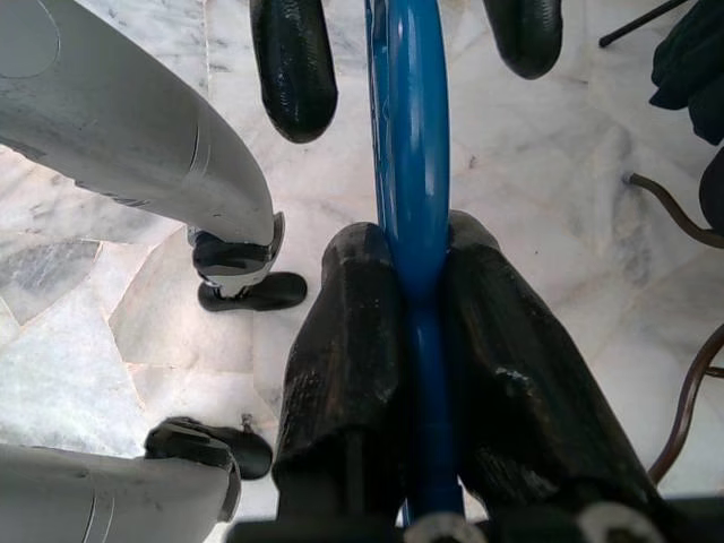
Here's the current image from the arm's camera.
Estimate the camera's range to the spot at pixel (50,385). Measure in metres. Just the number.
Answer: 0.727
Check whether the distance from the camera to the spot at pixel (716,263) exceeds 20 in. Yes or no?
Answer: yes
